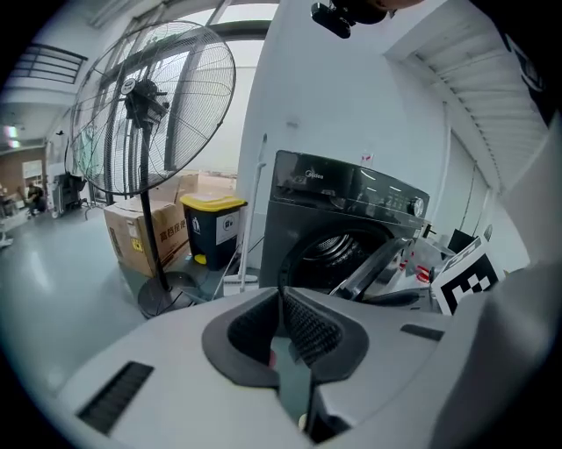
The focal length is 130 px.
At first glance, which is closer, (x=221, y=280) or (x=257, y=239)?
(x=221, y=280)

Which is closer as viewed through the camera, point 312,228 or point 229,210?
point 312,228

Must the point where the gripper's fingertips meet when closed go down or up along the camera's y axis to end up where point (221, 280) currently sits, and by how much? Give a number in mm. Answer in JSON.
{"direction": "down", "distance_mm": 367}

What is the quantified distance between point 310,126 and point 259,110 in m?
0.435

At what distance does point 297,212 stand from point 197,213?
788 mm

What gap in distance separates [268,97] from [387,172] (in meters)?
1.280

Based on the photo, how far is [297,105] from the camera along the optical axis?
0.875 metres

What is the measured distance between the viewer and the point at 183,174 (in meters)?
0.974

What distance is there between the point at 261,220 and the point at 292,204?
2.308 ft

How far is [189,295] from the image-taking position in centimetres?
67.1

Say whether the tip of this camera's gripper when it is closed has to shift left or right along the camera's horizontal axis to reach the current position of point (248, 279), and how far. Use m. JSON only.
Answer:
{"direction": "left", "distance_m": 0.233}

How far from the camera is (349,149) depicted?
0.991 metres

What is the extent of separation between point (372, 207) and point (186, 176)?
1.320 m

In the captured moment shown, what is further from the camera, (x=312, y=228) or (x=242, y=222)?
(x=242, y=222)

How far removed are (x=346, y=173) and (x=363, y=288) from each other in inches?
10.97

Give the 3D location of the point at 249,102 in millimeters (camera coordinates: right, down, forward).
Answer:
(-241, -966, 847)

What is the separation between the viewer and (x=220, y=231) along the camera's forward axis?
920 mm

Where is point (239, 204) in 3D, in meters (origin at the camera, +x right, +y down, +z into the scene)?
(-0.314, -0.128, 1.002)

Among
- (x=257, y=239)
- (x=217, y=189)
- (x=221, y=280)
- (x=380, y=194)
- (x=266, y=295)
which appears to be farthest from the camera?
(x=217, y=189)

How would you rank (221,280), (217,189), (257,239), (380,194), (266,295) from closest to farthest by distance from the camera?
(266,295)
(380,194)
(221,280)
(257,239)
(217,189)

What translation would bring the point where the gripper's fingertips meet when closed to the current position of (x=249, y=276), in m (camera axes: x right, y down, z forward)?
(-0.226, 0.354, 0.807)

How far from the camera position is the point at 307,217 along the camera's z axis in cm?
36.7

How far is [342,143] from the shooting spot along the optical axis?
38.38 inches

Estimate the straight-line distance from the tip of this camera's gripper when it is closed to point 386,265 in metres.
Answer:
0.201

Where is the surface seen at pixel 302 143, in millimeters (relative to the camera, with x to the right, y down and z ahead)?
(186, -637, 986)

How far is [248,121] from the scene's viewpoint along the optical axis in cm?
90.6

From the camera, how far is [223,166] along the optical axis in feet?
4.420
